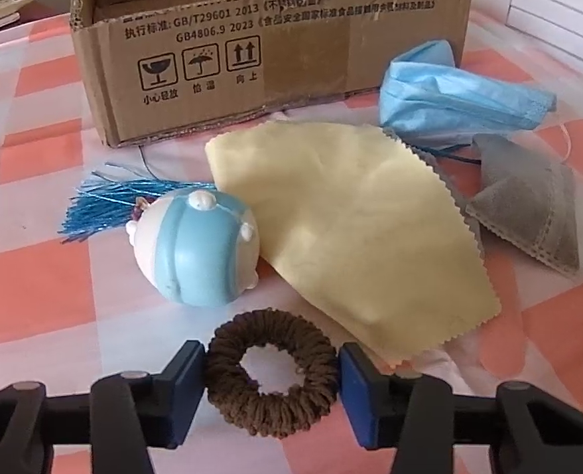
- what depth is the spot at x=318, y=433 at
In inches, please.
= 6.2
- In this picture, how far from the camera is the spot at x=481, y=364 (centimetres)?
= 17.5
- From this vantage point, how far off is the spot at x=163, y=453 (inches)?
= 5.9
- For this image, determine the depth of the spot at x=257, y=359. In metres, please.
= 0.173
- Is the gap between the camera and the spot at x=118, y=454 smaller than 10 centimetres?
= Yes
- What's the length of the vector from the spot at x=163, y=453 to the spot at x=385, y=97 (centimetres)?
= 19.8
